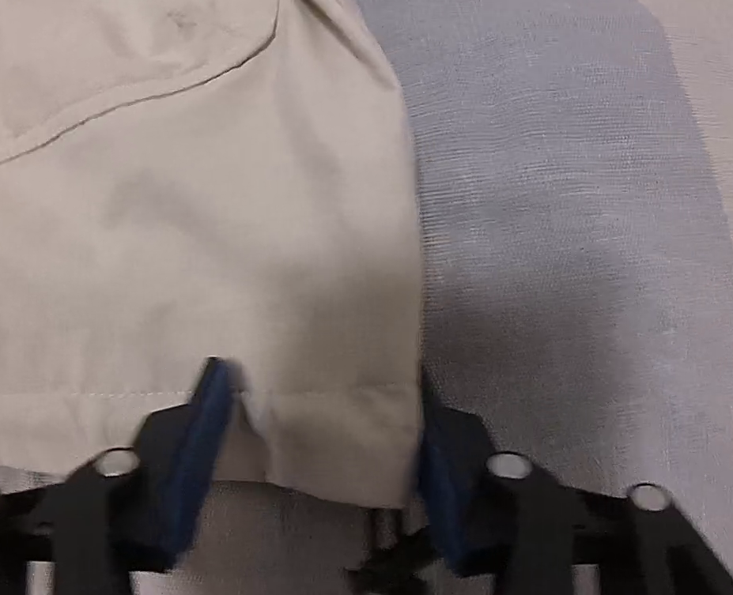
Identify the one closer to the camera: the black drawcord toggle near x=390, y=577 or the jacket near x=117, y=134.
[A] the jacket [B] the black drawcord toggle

[B]

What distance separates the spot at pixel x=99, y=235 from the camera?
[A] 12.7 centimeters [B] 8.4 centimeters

[A]

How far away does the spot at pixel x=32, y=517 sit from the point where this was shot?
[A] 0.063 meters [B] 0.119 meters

[A]

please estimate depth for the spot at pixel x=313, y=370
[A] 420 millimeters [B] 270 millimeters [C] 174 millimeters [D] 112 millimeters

[D]

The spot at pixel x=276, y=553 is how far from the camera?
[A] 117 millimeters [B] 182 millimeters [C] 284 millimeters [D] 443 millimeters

[A]

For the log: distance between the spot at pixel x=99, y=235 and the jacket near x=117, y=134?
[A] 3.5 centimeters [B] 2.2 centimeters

[A]

